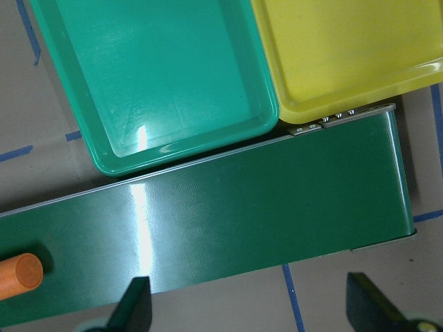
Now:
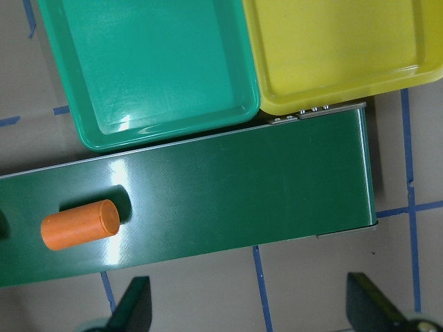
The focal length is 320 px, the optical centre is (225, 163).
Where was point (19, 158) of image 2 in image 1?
[36, 188]
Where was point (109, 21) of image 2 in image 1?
[114, 40]
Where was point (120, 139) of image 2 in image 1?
[136, 161]
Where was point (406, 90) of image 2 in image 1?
[436, 85]
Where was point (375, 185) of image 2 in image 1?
[409, 188]
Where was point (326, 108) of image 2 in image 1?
[352, 113]
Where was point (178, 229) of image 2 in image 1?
[203, 252]
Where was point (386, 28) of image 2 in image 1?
[410, 19]
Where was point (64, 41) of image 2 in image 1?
[70, 66]
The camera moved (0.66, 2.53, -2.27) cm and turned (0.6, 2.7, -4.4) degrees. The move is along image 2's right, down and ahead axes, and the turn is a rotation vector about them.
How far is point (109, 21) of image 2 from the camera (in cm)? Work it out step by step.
Match in image 1: (114, 40)
Lens distortion: small
Without the rotation = (114, 40) rotated by (-0.6, -2.7, 4.4) degrees = (107, 33)
Shift in y = 33 - 21 = 12 px
Pixels from centre = 33 - 163 = -130 px
Depth = (focal length * move down - pixels from centre * move ahead) / shift = (320 * 2.53 - (-130) * (-2.27)) / 12 = (809.6 - 295.1) / 12 = 514.5 / 12 = 42.9 cm
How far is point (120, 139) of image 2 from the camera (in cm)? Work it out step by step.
Match in image 1: (136, 161)
Lens distortion: small
Without the rotation = (136, 161) rotated by (-0.6, -2.7, 4.4) degrees = (120, 157)
Shift in y = 157 - 139 = 18 px
Pixels from centre = 157 - 163 = -6 px
Depth = (focal length * move down - pixels from centre * move ahead) / shift = (320 * 2.53 - (-6) * (-2.27)) / 18 = (809.6 - 13.62) / 18 = 795.98 / 18 = 44.2 cm
